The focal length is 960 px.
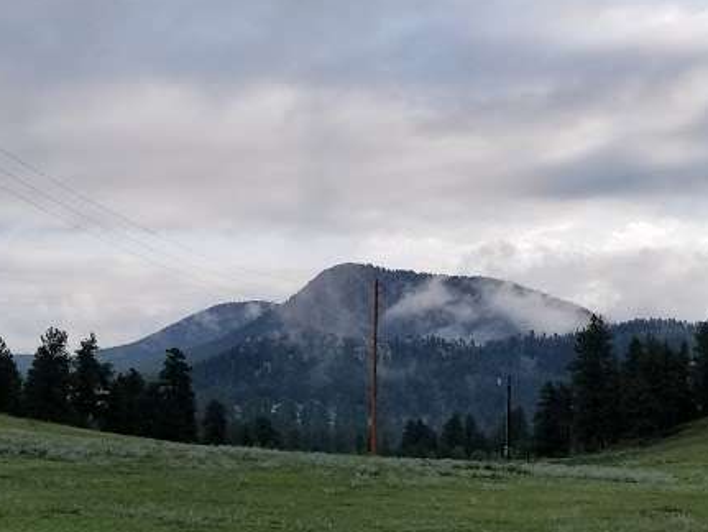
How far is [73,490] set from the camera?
27.4 m

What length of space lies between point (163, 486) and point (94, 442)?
25.0 m

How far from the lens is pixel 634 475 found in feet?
144

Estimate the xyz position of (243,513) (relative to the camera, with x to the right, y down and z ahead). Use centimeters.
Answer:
(-267, 610, 2357)

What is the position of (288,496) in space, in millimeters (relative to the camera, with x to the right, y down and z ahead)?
(-1897, 6839, 28230)

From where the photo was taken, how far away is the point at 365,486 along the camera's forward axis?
3265 cm

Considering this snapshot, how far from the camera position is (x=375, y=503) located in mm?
27315

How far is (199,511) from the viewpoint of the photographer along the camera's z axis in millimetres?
23488

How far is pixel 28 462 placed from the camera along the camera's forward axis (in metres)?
36.8

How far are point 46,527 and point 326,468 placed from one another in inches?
840

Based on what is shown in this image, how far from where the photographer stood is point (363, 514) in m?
24.3

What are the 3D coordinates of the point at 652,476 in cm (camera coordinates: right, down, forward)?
(1364, 965, 4272)

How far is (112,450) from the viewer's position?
149ft

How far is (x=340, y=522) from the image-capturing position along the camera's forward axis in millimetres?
22181
